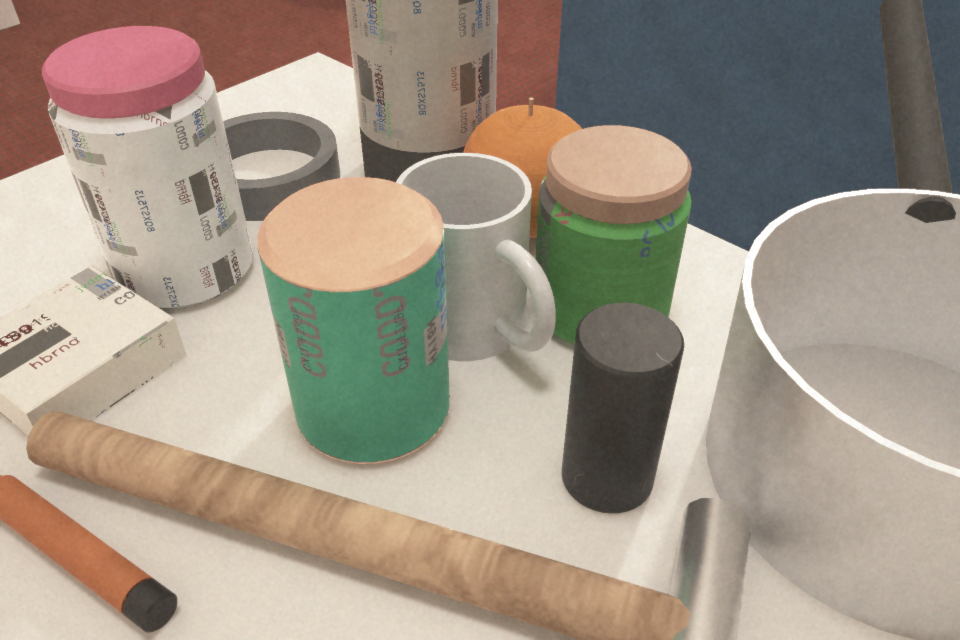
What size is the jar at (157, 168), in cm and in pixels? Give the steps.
Actual size ~ 14.4 cm
Opposite edges: (105, 30), (208, 300)
Size in pixels = sqrt((208 - 105)**2 + (300 - 30)**2) = 289 px
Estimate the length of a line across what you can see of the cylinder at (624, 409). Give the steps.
Actual size ~ 3.9 cm
Opposite edges: (569, 398), (668, 418)
Size in pixels = sqrt((668 - 569)**2 + (418 - 398)**2) = 101 px
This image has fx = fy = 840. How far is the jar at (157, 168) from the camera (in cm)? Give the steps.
Depth = focal length * actual size / size in pixels = 840 * 14.4 / 289 = 41.9 cm
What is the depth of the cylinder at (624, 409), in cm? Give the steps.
Depth = focal length * actual size / size in pixels = 840 * 3.9 / 101 = 32.4 cm
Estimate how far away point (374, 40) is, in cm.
46.8
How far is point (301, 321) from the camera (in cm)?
32.5
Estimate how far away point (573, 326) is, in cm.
42.4
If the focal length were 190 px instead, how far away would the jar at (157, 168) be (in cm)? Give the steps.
Depth = focal length * actual size / size in pixels = 190 * 14.4 / 289 = 9.5 cm
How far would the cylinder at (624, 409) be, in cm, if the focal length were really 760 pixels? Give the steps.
Depth = focal length * actual size / size in pixels = 760 * 3.9 / 101 = 29.3 cm
